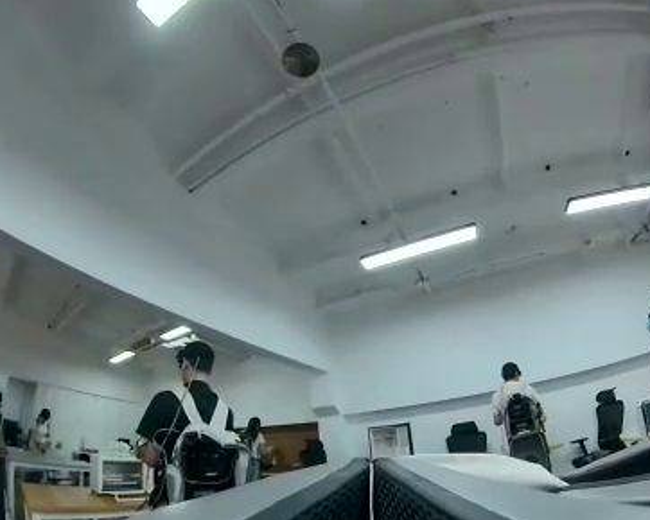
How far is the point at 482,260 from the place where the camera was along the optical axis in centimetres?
260.3

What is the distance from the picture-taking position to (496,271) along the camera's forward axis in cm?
271.5

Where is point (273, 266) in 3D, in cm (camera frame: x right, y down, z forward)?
(-51.7, 5.5, 278.1)

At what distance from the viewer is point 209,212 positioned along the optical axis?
2201 millimetres

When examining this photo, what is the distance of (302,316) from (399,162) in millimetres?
1802

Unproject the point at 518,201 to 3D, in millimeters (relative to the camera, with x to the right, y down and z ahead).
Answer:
(1620, -590, 2046)

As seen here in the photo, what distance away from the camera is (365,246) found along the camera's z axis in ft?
8.76

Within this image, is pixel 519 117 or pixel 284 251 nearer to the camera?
pixel 519 117

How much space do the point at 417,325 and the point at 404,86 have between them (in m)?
2.29

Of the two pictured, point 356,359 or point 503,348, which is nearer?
point 503,348

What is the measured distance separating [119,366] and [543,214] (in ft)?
20.02

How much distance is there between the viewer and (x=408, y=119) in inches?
69.97

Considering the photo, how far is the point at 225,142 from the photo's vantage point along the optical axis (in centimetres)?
187.4

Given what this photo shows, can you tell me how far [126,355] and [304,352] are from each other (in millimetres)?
2961

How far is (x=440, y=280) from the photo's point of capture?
280.7 cm

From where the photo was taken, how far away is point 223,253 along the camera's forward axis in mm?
2186

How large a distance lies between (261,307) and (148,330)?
2.39m

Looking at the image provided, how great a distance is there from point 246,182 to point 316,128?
0.72 metres

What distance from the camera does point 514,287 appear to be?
2527 millimetres

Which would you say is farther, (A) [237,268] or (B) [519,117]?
(A) [237,268]

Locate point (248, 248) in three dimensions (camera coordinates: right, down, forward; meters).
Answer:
(-0.692, -0.119, 2.508)
